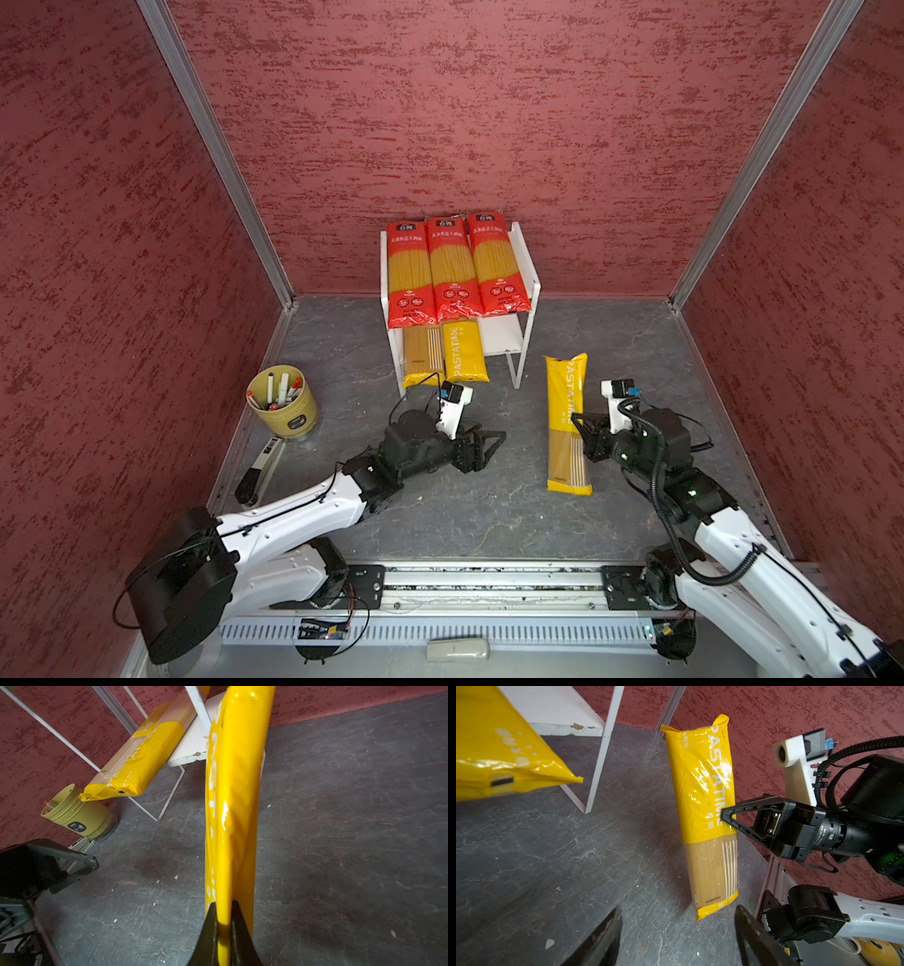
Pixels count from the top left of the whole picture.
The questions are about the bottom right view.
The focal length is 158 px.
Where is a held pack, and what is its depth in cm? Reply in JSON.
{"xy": [703, 783], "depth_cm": 21.1}
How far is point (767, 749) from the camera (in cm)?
55.3
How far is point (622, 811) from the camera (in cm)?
35.1
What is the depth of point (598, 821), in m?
0.306
